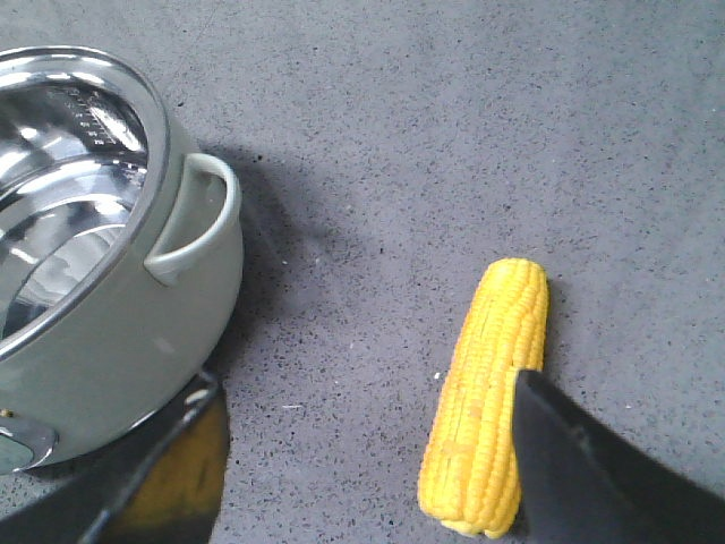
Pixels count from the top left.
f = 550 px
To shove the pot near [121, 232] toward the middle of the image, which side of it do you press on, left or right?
left
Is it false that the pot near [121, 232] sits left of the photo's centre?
no
